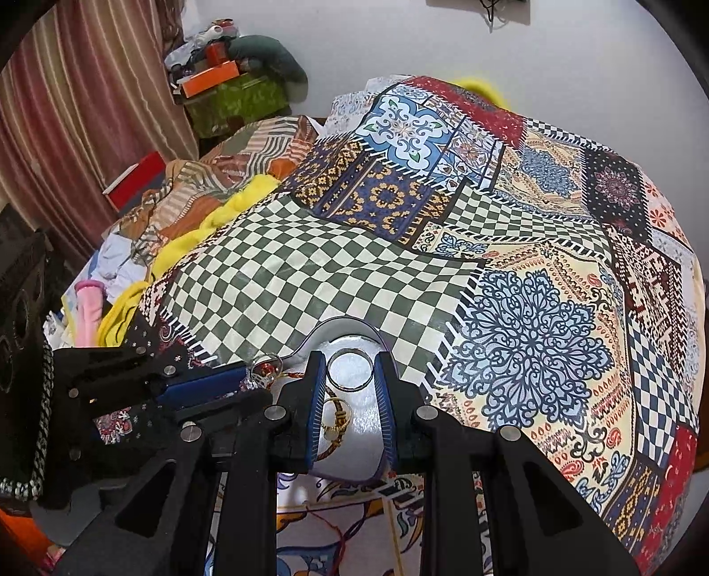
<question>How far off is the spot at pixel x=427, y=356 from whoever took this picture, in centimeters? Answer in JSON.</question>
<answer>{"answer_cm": 17.3}</answer>
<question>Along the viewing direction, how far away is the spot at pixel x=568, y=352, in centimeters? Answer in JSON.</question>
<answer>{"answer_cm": 14.8}</answer>
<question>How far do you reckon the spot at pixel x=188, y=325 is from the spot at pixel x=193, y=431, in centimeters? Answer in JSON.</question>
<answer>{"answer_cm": 19.2}</answer>
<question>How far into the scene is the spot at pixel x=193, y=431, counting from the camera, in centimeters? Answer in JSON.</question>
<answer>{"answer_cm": 6.3}</answer>
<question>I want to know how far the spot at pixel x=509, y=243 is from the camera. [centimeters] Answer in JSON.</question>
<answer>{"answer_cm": 24.0}</answer>
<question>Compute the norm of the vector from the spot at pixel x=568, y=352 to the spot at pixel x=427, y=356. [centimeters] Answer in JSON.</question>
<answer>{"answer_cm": 10.7}</answer>
